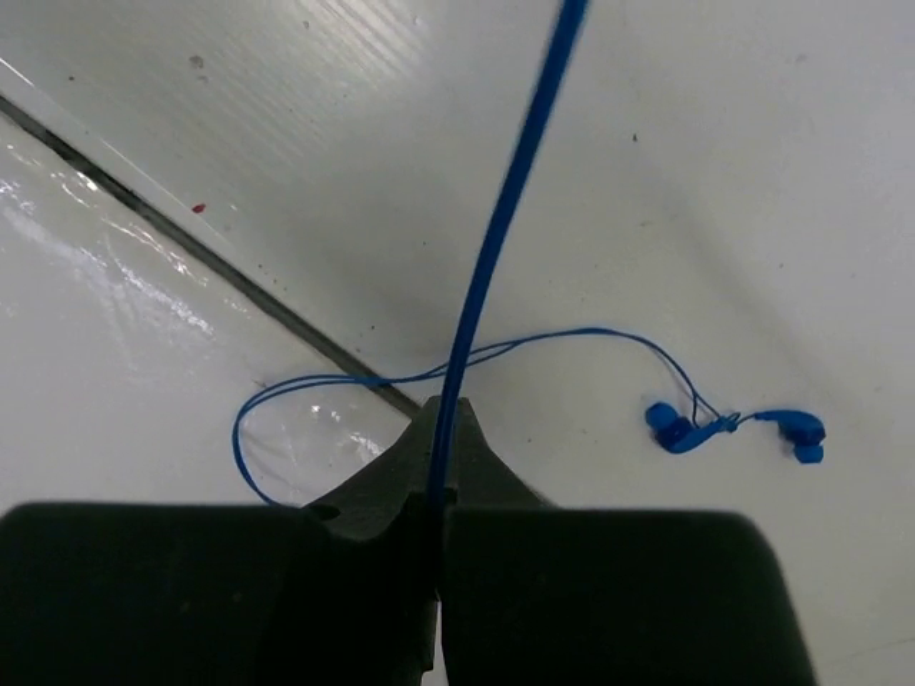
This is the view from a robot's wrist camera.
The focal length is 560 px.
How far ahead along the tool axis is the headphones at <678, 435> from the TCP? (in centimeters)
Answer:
approx. 4.3 centimeters
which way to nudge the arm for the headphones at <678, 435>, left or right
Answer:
right
